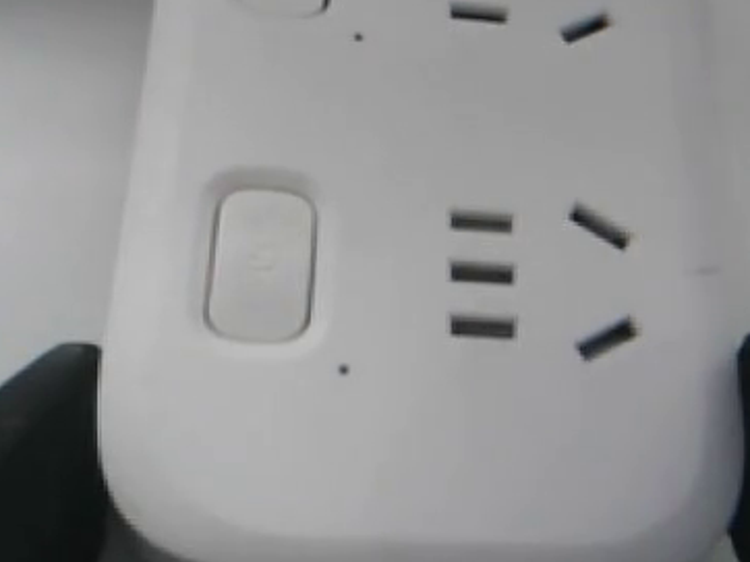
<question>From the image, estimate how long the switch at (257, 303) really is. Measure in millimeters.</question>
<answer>16</answer>
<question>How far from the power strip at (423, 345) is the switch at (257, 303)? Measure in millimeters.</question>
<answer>17</answer>
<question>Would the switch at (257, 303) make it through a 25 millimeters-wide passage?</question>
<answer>yes</answer>
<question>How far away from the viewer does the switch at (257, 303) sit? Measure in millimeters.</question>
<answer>103</answer>
